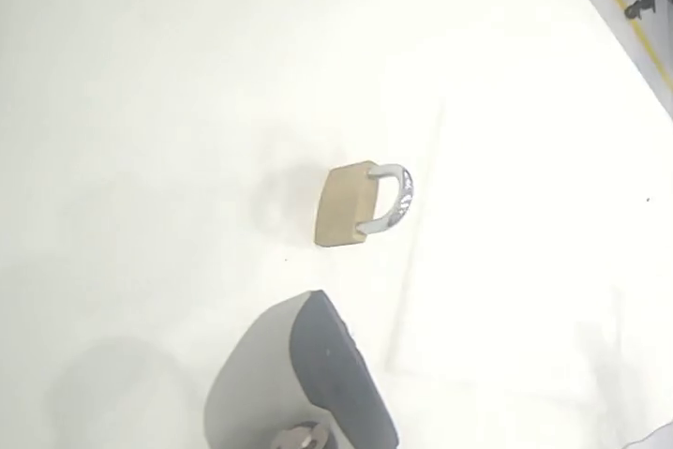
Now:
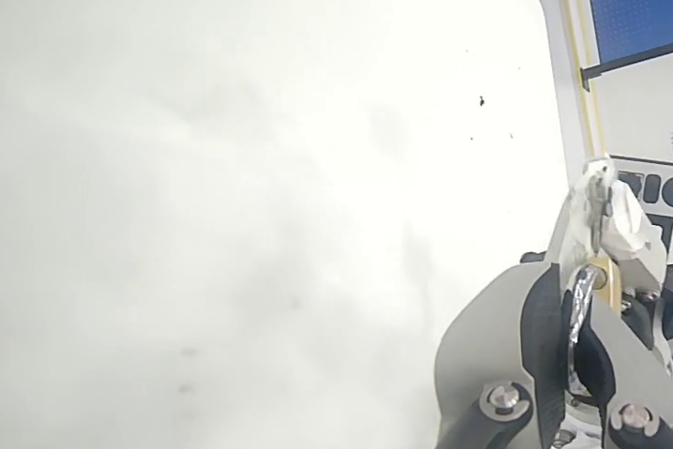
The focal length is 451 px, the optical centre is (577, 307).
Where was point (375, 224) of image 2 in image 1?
[587, 255]
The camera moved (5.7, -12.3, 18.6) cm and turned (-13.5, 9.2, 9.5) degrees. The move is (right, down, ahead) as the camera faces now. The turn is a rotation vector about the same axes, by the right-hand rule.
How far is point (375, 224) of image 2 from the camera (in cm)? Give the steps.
Match in image 1: (587, 255)
Lens distortion: small
With the camera's turn undone = (587, 255) rotated by (13.5, -9.2, -9.5) degrees = (494, 146)
Parallax in x = 494 - 375 = 119 px
Pixels from centre = 494 - 577 = -83 px
Depth = (focal length * move right - pixels from centre * move ahead) / parallax = (451 * 5.7 - (-83) * 18.6) / 119 = (2570.7 - (-1543.8)) / 119 = 4114.5 / 119 = 34.6 cm
